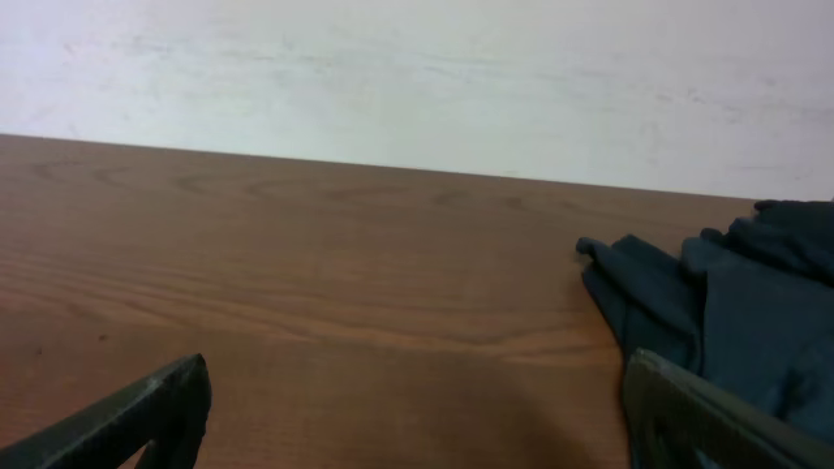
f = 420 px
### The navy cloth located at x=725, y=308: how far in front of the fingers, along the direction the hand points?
That'd be 191 mm.

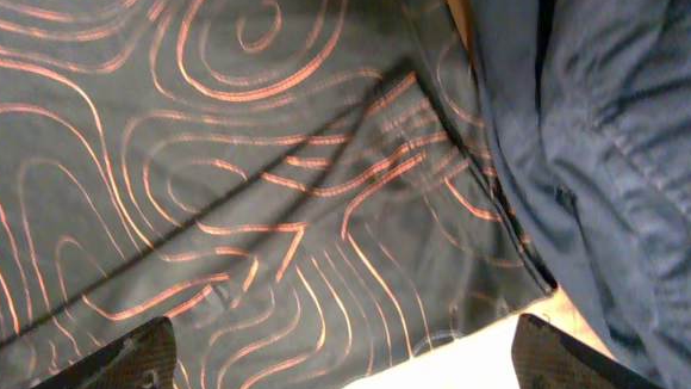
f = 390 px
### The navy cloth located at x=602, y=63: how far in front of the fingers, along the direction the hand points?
That'd be 99 mm.

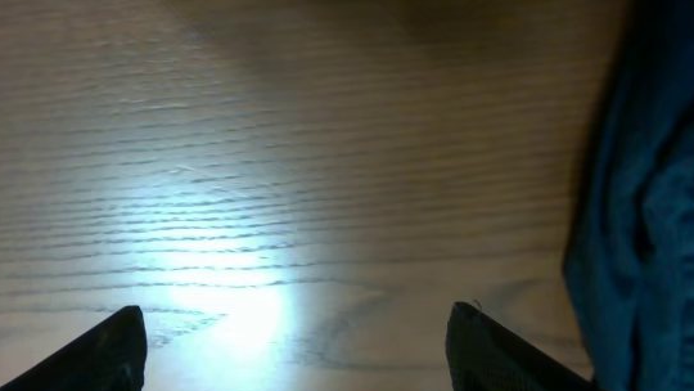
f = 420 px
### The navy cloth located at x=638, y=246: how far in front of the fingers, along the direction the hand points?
That'd be 89 mm.

